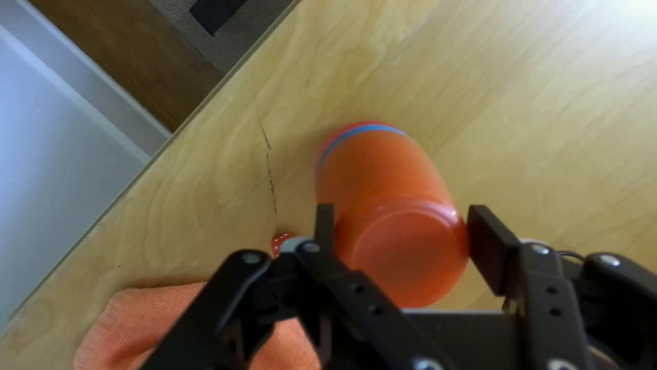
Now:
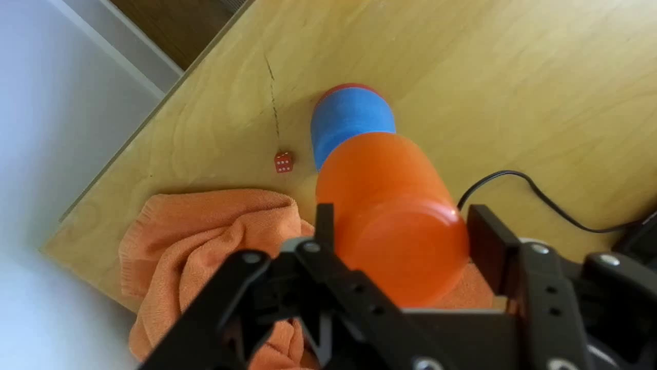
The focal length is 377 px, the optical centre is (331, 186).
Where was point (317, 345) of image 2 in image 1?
on the gripper
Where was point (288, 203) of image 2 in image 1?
hidden
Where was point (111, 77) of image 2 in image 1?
[98, 146]
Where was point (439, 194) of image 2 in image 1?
moved
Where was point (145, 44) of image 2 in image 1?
[138, 112]
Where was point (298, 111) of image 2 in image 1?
[300, 184]
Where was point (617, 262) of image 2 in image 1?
on the gripper
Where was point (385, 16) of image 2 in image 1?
[402, 73]
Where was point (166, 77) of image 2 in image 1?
[157, 145]
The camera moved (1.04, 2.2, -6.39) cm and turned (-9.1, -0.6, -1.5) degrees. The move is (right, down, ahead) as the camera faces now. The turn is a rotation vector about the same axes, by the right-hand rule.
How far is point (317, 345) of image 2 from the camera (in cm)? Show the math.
In image 1: it moves with the camera, so can't triangulate
Estimated depth ≈ 11.0 cm
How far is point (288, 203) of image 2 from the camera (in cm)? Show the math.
In image 1: hidden, so can't triangulate
Estimated depth ≈ 37.7 cm
